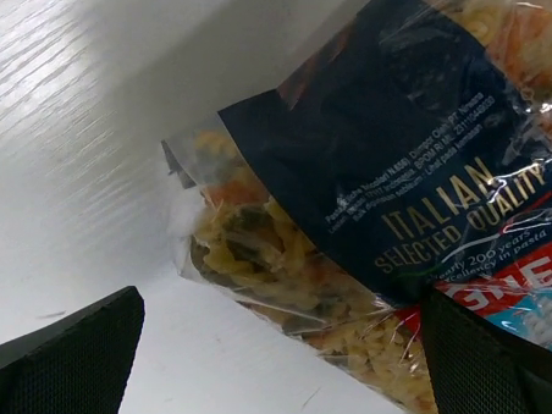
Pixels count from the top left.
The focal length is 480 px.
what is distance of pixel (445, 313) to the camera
approximately 4.7 in
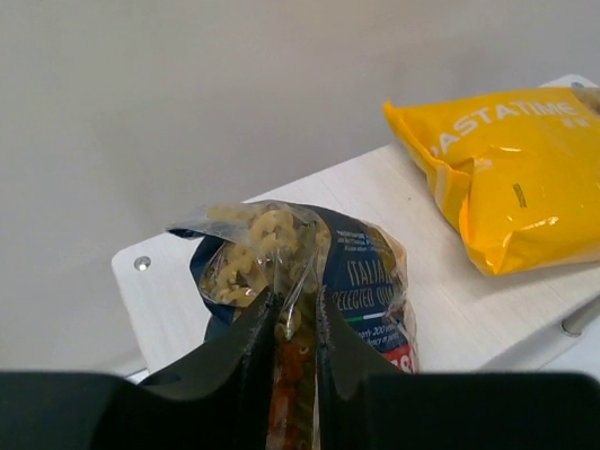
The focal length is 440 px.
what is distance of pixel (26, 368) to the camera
approximately 21.4 in
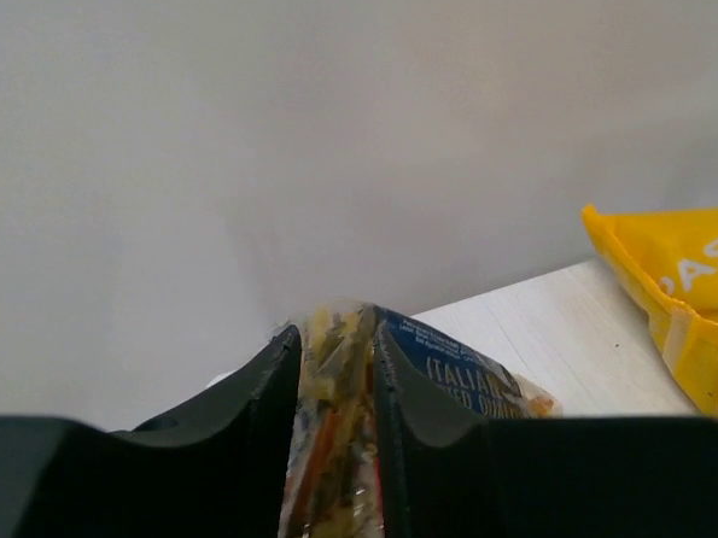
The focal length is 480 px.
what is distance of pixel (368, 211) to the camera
approximately 13.9 in
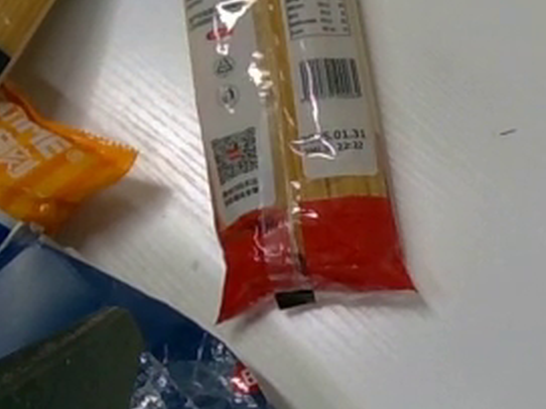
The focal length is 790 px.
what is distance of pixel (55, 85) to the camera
approximately 16.6 in
